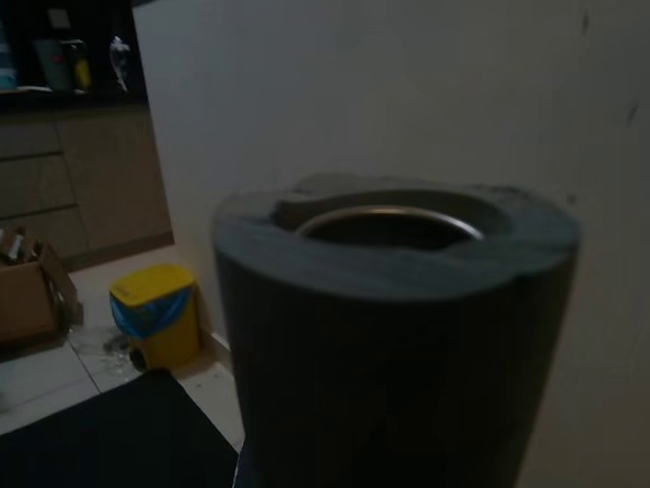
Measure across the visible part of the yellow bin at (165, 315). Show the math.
Physical span: about 22.2 cm
Opposite edges: (115, 319), (194, 314)
Apparent span = sqrt((194 - 115)^2 + (319 - 314)^2) = 79 px
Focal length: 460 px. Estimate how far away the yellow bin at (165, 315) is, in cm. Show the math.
Depth = focal length * physical span / apparent span = 460 * 22.2 / 79 = 129.3 cm
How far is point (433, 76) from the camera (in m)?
0.57
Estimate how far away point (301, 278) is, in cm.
10.6
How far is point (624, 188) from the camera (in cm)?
44.4
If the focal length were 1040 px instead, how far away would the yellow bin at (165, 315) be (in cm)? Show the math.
Depth = focal length * physical span / apparent span = 1040 * 22.2 / 79 = 292.3 cm
